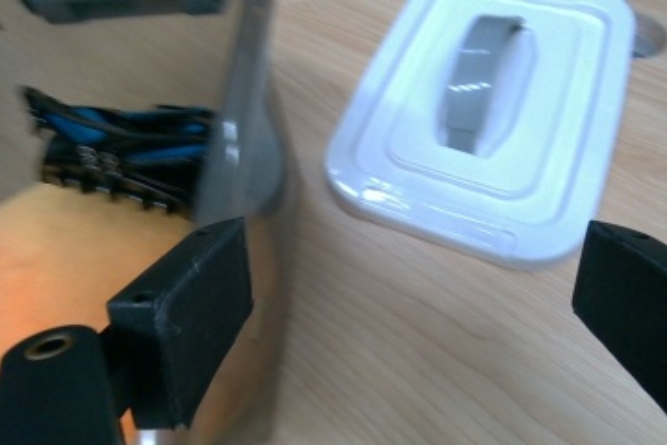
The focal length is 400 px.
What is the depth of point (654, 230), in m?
0.233
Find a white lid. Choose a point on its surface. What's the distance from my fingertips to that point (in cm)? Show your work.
Where the fingertips would meet: pixel (403, 245), depth ≈ 11.2 cm
White lid: pixel (501, 199), depth ≈ 24.1 cm
Forward = object depth - fingertip depth = 24.1 - 11.2 = 12.9 cm
Right of the fingertips ≈ 6.9 cm
Down from the fingertips ≈ -2.0 cm
Total distance = √(forward² + right² + down²) = √(12.9² + 6.9² + (-2.0)²) = 14.8 cm
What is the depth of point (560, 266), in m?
0.229
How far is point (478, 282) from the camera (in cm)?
22.8
